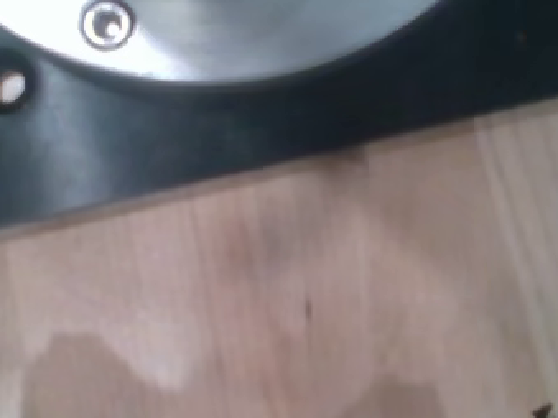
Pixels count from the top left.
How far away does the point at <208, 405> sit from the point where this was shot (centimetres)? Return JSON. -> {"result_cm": 16.9}
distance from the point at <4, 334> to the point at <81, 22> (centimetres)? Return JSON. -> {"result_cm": 5.5}
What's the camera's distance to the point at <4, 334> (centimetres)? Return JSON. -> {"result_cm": 17.3}
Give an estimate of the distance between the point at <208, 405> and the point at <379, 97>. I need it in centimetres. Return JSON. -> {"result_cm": 5.9}
